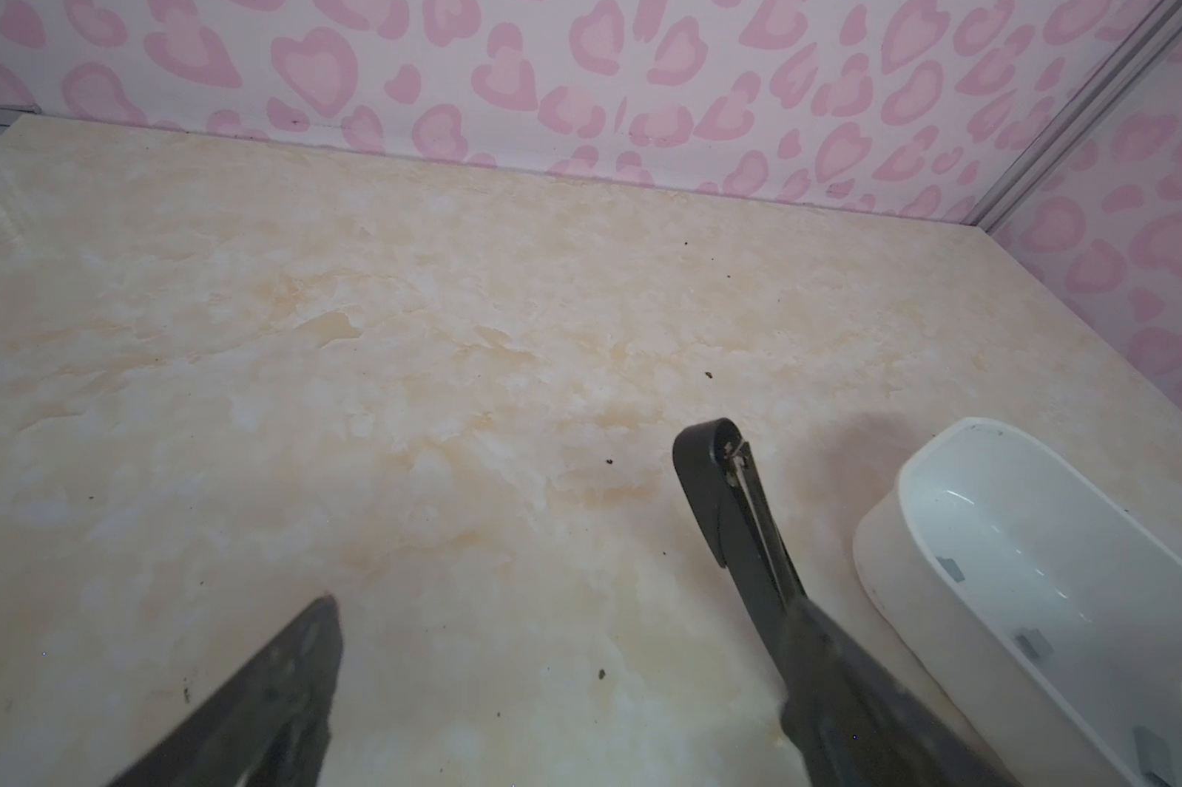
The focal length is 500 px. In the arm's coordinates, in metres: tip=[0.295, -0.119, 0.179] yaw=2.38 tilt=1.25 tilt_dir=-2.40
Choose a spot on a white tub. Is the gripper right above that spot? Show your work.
White tub: at (1075, 622)
Going straight down, the gripper lands at: (461, 763)
Error right in the image ≈ 0.389 m
Error up in the image ≈ 0.074 m
Image right, in the arm's axes = (cos(yaw), sin(yaw)) = (cos(2.38), sin(2.38)) = (-0.724, 0.690)
Image up, in the arm's axes = (-sin(yaw), cos(yaw)) = (-0.690, -0.724)
Move = error right × image right + error up × image up = 0.389 × (-0.724, 0.690) + 0.074 × (-0.690, -0.724) = (-0.333, 0.215) m
Goal = tip + move = (0.295, -0.119) + (-0.333, 0.215) = (-0.038, 0.096) m
Length of the move = √((-0.333)² + 0.215²) = 0.396 m
Lined up (within 0.02 m)? 0.396 ≥ 0.02, so no
